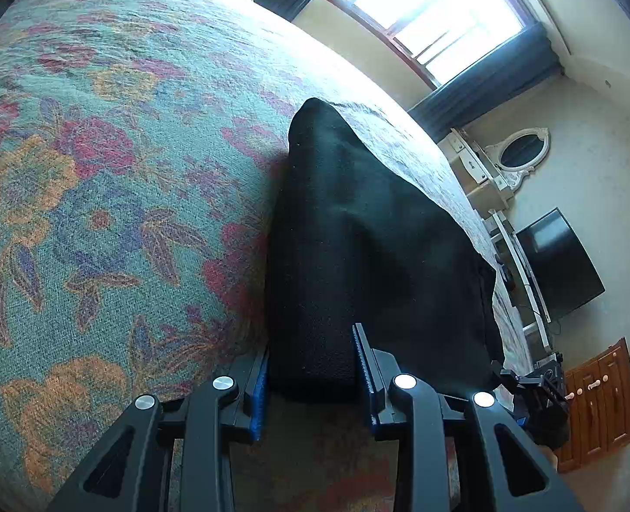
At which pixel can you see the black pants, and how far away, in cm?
[356, 244], 15.7 cm

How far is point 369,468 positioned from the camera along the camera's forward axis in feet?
0.435

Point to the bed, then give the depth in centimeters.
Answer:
(95, 201), 10.3 centimeters

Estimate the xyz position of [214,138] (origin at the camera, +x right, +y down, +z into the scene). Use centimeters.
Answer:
(-7.9, -9.3, 18.3)

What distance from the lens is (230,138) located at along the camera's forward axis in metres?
0.196

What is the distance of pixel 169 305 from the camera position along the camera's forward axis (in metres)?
0.108

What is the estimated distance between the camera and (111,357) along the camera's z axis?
0.078m

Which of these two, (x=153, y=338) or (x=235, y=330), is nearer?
(x=153, y=338)

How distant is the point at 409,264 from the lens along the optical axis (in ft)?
0.633

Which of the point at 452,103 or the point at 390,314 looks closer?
the point at 390,314

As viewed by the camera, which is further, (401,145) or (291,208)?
(401,145)

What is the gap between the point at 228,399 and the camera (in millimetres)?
68

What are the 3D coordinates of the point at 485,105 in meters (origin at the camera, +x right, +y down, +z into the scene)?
(2.014, -1.804, 2.284)

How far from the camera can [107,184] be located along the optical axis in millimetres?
112

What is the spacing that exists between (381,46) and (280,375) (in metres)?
3.224

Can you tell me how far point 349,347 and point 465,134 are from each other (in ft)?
10.930

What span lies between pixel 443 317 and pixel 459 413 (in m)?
0.151

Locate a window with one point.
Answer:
(435,27)

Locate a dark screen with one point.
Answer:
(561, 266)

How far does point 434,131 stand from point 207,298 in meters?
3.275

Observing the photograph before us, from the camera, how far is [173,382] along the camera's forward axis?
0.090 metres
